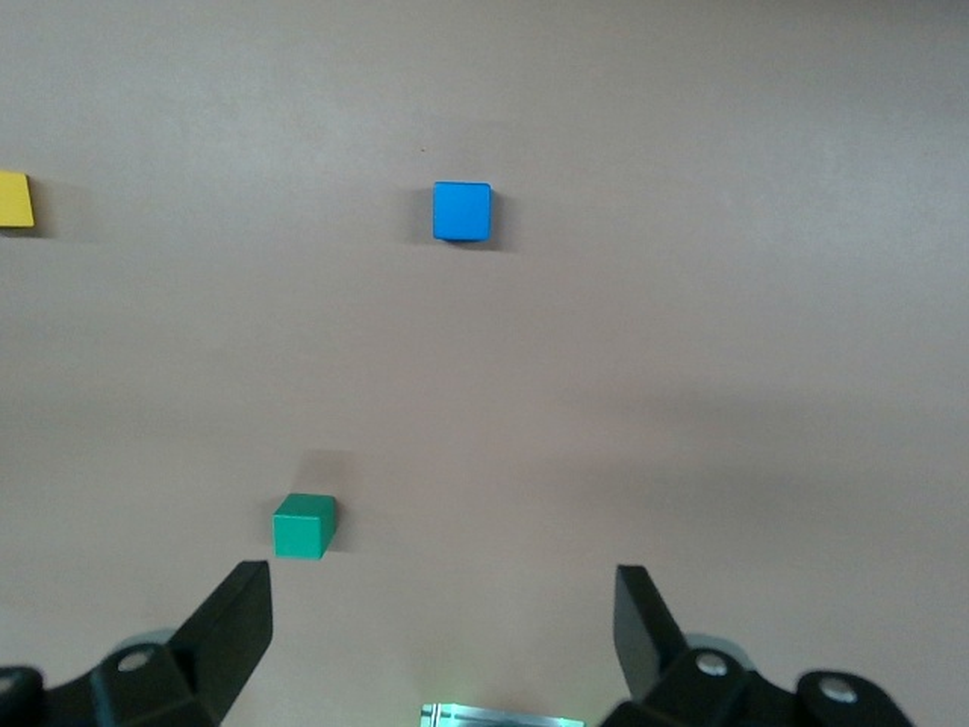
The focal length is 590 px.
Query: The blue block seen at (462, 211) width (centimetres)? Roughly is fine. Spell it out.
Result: five centimetres
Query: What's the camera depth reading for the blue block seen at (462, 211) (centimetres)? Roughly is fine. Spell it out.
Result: fifty-two centimetres
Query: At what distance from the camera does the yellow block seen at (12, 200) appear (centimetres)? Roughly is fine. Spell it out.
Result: fifty-five centimetres
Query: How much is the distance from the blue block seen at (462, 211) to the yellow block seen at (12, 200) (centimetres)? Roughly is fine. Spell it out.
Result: forty-three centimetres
